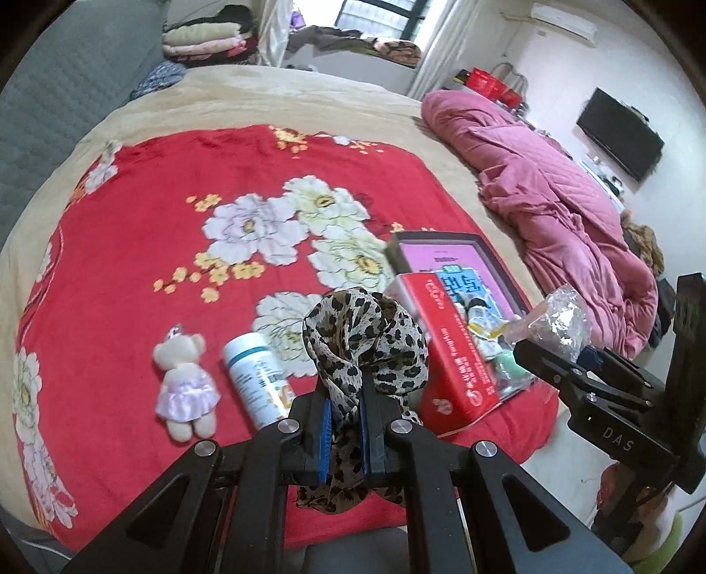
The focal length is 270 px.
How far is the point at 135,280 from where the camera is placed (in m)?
0.277

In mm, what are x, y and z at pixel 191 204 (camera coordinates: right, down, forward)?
(-260, -161, 376)

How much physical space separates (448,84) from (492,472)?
3553mm

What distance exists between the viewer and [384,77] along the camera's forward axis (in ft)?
7.182

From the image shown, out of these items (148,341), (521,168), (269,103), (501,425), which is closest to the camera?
(148,341)

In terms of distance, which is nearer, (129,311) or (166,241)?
(129,311)

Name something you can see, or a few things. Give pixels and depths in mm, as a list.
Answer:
- pink dress (183, 384): 211 mm
- leopard-print fabric scrunchie (366, 345): 116 mm
- red floral blanket (132, 264): 286 mm
- red carton (449, 353): 259 mm

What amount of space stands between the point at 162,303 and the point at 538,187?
0.975 meters

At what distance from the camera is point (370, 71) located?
2.099m

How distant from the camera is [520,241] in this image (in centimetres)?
64.8

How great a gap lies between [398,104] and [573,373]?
151.8cm

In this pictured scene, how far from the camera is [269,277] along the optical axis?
0.345 metres

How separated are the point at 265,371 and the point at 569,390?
240 mm

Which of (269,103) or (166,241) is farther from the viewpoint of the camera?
(269,103)

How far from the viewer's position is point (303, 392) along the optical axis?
275 mm

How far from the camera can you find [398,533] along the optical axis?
213 mm

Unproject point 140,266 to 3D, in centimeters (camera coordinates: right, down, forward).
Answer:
(-28.3, -4.9, 29.0)

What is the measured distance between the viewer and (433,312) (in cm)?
28.1
